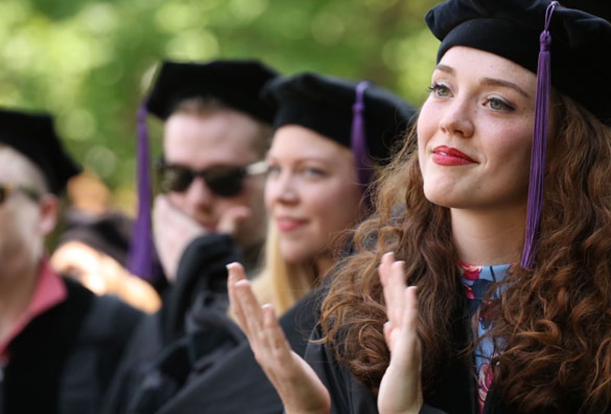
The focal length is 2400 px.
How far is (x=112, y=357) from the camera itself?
36.3 ft

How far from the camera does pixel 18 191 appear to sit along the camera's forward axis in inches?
437

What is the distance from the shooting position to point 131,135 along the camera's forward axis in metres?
20.5

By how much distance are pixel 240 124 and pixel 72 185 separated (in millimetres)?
9042

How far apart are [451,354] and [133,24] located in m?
12.5

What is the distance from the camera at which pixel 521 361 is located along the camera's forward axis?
570 cm

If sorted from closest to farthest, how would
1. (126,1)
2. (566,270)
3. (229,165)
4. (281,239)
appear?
(566,270), (281,239), (229,165), (126,1)

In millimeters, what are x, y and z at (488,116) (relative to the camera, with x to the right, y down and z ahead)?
(448, -223, 5904)

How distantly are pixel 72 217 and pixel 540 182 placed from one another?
415 inches

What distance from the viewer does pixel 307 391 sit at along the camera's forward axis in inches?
224

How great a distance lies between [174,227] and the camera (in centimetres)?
1110

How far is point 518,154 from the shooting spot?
5.93m

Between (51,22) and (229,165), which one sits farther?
(51,22)

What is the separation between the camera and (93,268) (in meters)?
14.6

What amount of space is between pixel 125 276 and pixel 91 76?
4.03m

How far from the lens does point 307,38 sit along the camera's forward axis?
18637 millimetres

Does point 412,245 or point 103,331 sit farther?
point 103,331

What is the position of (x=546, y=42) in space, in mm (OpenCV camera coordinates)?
(576, -393, 5756)

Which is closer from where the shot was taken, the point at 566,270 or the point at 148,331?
the point at 566,270

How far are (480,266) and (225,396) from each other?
2.62 meters

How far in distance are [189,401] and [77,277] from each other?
18.9 ft

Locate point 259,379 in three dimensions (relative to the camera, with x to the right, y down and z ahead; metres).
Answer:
(-0.16, 0.61, 8.56)

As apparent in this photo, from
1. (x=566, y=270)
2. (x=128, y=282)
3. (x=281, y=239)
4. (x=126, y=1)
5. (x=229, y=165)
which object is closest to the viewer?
(x=566, y=270)
